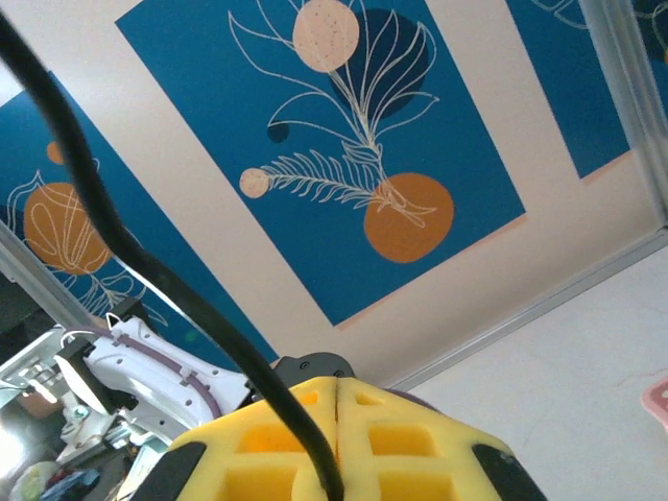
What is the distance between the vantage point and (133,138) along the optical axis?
25.58 inches

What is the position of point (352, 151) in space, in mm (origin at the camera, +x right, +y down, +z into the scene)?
(34, -164, 682)

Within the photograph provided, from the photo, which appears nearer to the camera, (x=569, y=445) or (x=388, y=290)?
(x=569, y=445)

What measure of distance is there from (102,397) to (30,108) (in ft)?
1.564

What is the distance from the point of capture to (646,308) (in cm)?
58.3

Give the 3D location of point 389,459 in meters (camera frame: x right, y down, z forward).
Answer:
(0.009, 0.031, 0.060)

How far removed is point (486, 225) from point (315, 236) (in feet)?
1.015

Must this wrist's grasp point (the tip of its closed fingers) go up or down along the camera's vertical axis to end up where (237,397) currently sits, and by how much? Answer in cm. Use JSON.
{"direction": "down", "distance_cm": 9.2}

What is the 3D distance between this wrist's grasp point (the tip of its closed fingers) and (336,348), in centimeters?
72.1

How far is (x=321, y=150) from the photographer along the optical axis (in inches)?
26.69

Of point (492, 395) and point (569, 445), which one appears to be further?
point (492, 395)

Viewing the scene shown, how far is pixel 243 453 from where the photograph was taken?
6.4 cm

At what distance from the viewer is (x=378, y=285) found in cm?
76.1

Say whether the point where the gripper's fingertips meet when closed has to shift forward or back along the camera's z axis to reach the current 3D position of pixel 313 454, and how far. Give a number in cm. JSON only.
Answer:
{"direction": "back", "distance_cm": 3.4}

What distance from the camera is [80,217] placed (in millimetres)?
684

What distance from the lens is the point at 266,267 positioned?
2.413 ft

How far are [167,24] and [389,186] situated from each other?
1.388ft

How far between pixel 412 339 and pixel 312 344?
196 mm

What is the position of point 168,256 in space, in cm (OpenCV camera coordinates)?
(-28.6, 1.0, 71.6)

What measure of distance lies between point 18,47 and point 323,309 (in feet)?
2.413

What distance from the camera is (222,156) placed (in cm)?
66.9

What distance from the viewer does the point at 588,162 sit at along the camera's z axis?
714mm

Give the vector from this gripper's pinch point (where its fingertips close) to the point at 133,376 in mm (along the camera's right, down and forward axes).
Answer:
(-186, 83, 284)

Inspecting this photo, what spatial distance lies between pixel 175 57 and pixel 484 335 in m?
0.686

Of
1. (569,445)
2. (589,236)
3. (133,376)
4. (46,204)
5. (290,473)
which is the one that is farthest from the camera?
(589,236)

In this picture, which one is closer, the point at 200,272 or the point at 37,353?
the point at 200,272

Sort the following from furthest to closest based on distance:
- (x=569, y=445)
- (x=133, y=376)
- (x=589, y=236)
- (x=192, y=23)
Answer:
(x=589, y=236)
(x=192, y=23)
(x=569, y=445)
(x=133, y=376)
